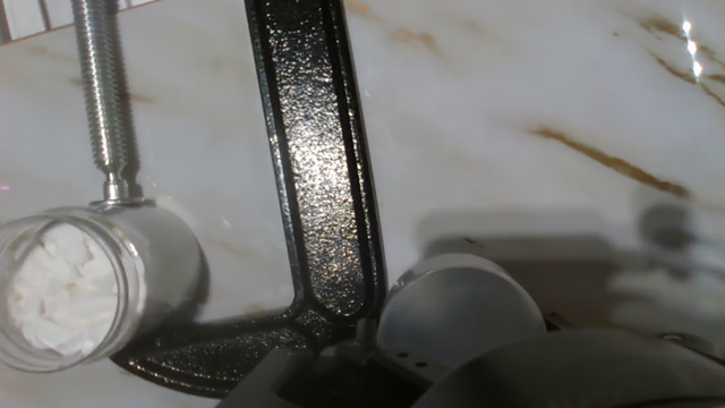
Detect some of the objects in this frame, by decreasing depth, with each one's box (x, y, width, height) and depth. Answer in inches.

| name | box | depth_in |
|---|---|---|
| metal spring rod | [71, 0, 58, 202] | 10.1 |
| black metal stand base | [113, 0, 273, 398] | 10.0 |
| glass jar | [0, 204, 203, 169] | 8.8 |

